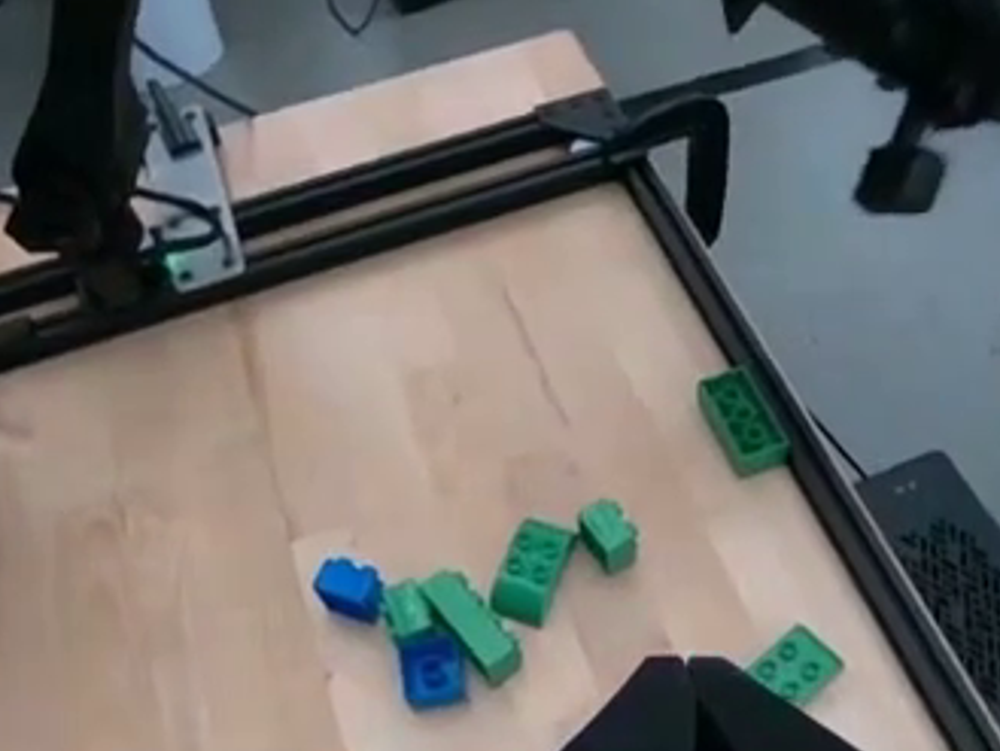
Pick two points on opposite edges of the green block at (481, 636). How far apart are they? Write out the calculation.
Real size ≈ 7.1 cm
Edge pixels: (432, 575), (512, 674)
Size in pixels = √((512 - 432)² + (674 - 575)²) = 127 px
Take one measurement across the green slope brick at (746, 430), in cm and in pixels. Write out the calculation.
Real size ≈ 7.0 cm
Edge pixels: (717, 375), (768, 469)
Size in pixels = √((768 - 717)² + (469 - 375)²) = 107 px
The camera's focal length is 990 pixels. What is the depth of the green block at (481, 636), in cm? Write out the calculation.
Depth = focal length · real size / size in pixels = 990 · 7.1 / 127 = 55.3 cm
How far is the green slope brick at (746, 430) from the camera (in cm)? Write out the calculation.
Depth = focal length · real size / size in pixels = 990 · 7.0 / 107 = 64.8 cm
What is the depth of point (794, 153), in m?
2.00
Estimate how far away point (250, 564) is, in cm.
59.5
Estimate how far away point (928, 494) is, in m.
0.92
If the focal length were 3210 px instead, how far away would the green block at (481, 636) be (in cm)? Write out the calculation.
Depth = focal length · real size / size in pixels = 3210 · 7.1 / 127 = 179.5 cm
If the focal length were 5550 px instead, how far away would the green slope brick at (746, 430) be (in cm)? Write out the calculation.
Depth = focal length · real size / size in pixels = 5550 · 7.0 / 107 = 363.1 cm
